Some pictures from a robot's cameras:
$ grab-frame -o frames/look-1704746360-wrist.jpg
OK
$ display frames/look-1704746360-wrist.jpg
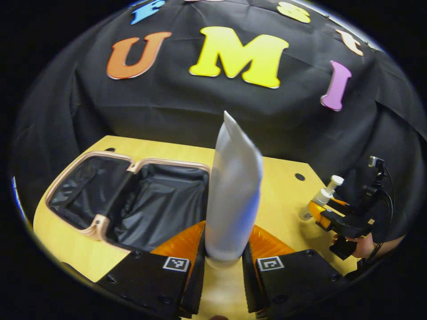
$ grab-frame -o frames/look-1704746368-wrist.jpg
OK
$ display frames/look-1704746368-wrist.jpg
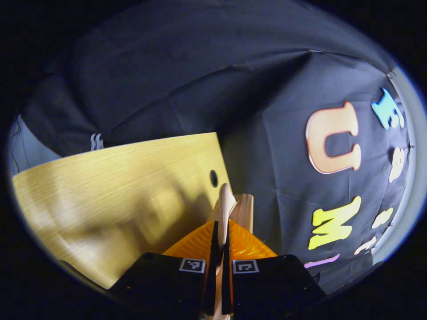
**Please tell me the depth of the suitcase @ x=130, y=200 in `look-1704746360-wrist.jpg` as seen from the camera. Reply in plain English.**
Close to 29.3 centimeters.

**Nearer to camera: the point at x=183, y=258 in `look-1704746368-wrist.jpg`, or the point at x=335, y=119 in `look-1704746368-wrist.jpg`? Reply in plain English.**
The point at x=183, y=258 in `look-1704746368-wrist.jpg`, by the look of it.

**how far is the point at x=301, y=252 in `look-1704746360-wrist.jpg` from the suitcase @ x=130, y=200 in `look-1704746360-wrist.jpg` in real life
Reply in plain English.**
About 35.7 centimeters.

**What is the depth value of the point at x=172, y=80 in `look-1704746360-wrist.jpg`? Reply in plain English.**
Approximately 43.5 centimeters.

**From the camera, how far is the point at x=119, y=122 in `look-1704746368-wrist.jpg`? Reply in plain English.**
49.9 centimeters from the camera.

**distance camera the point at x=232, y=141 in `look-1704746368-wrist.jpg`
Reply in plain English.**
It's roughly 48.1 centimeters from the lens.

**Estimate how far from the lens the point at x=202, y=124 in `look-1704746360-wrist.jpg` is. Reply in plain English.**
The point at x=202, y=124 in `look-1704746360-wrist.jpg` sits about 54.8 centimeters away.

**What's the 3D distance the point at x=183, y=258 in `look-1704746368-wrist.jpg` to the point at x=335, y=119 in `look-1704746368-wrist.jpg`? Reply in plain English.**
Just about 57.7 centimeters.

